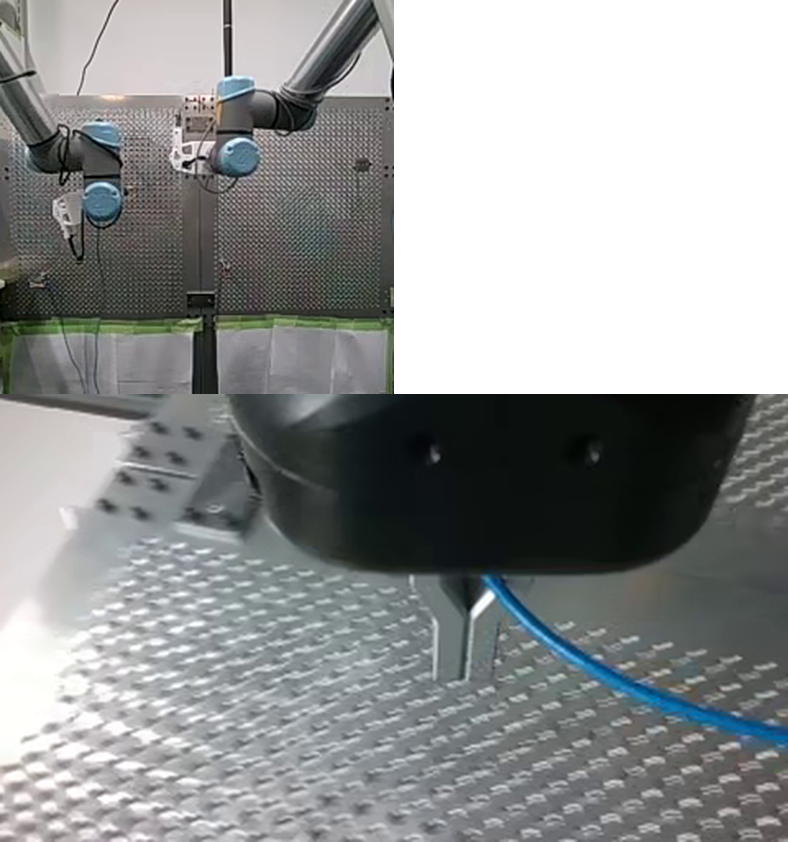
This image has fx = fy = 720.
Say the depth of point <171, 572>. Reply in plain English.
I'd say 20.3 inches.
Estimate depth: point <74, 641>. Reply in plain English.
Close to 19.1 inches.
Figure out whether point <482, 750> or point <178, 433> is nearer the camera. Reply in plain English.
Point <482, 750> is closer.
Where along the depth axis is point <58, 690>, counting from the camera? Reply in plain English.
The depth is 18.3 inches.
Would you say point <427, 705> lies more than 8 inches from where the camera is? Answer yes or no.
yes
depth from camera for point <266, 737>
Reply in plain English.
That's 17.1 inches.
